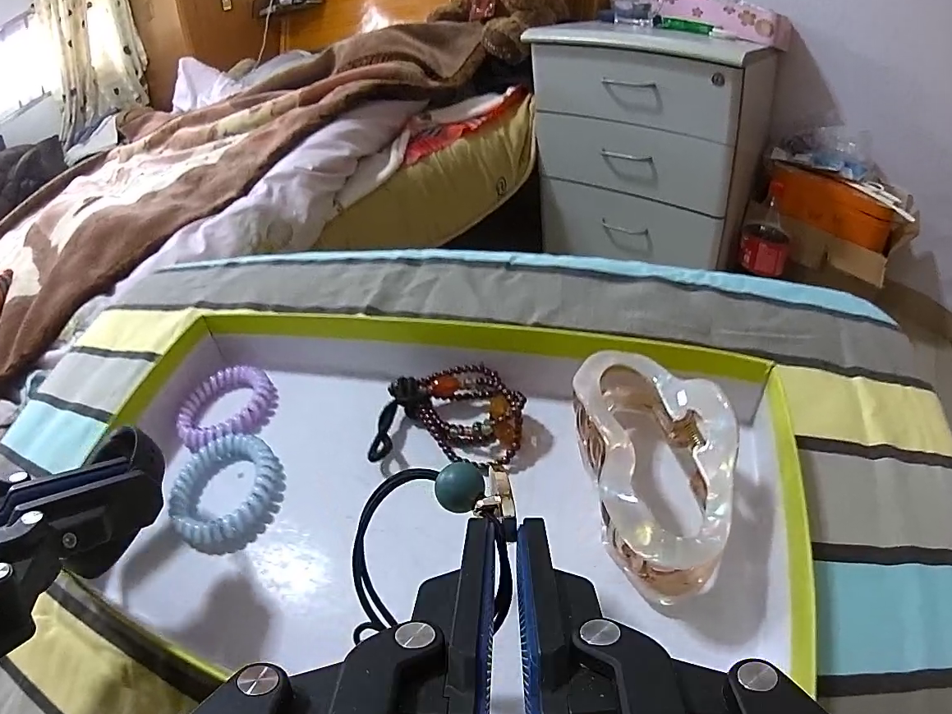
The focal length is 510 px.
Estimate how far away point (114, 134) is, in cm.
154.0
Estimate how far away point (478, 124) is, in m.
0.84
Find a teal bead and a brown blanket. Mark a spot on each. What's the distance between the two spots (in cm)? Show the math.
Teal bead: pixel (460, 485), depth ≈ 12.7 cm
Brown blanket: pixel (108, 214), depth ≈ 59.1 cm
Difference in the image plane ≈ 70.6 cm
Depth difference = 59.1 - 12.7 = 46.4 cm
Straight-line distance = √(difference in the image plane² + depth difference²) = √(70.6² + 46.4²) = 84.5 cm
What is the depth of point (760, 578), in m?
0.15
